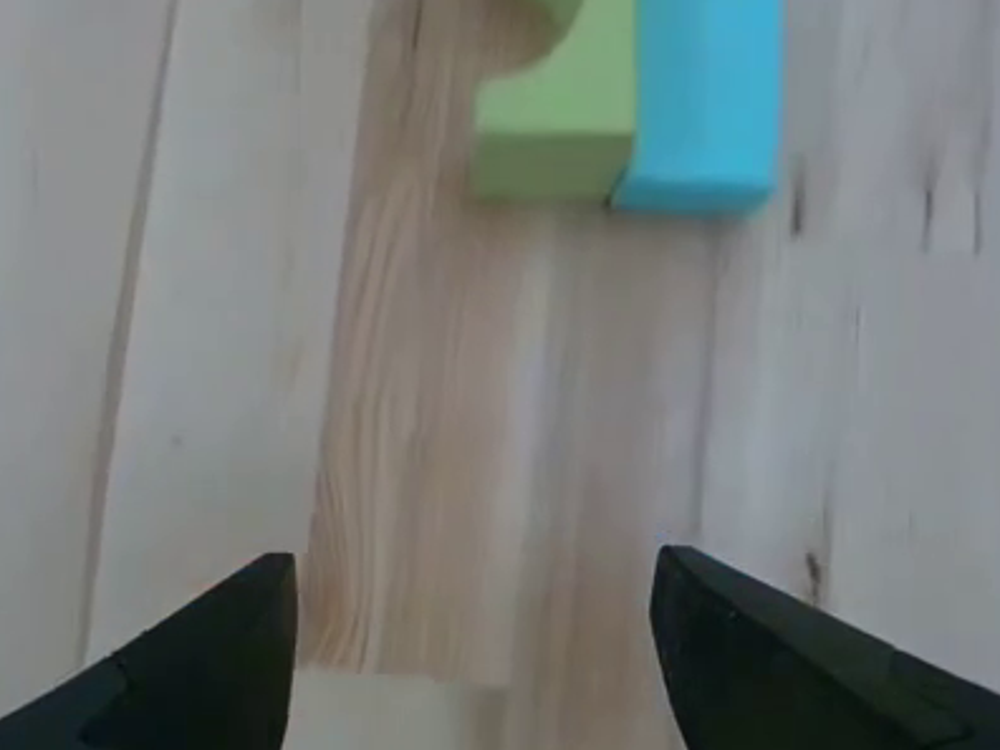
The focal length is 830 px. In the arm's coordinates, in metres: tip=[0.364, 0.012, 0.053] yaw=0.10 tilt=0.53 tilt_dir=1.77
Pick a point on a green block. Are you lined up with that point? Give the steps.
Green block: pixel (554, 117)
Where the gripper would land: (465, 588)
Offset right in the picture ≈ 0.015 m
Offset up in the picture ≈ 0.082 m
Picture right, in the arm's axes = (cos(yaw), sin(yaw)) = (cos(0.10), sin(0.10)) = (0.995, 0.100)
Picture up, in the arm's axes = (-sin(yaw), cos(yaw)) = (-0.100, 0.995)
Move = offset right × picture right + offset up × picture up = 0.015 × (0.995, 0.100) + 0.082 × (-0.100, 0.995) = (0.007, 0.083) m
New position = tip + move = (0.364, 0.012) + (0.007, 0.083) = (0.371, 0.095) m
Distance to move = √(0.007² + 0.083²) = 0.083 m
Lined up (within 0.02 m)? 0.083 ≥ 0.02, so no
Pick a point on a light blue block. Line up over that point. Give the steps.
Light blue block: pixel (700, 172)
Where the gripper would land: (465, 588)
Offset right in the picture ≈ 0.045 m
Offset up in the picture ≈ 0.078 m
Picture right, in the arm's axes = (cos(yaw), sin(yaw)) = (cos(0.10), sin(0.10)) = (0.995, 0.100)
Picture up, in the arm's axes = (-sin(yaw), cos(yaw)) = (-0.100, 0.995)
Move = offset right × picture right + offset up × picture up = 0.045 × (0.995, 0.100) + 0.078 × (-0.100, 0.995) = (0.037, 0.082) m
New position = tip + move = (0.364, 0.012) + (0.037, 0.082) = (0.401, 0.094) m
Distance to move = √(0.037² + 0.082²) = 0.090 m
Lined up before moving (within 0.02 m)? 0.090 ≥ 0.02, so no
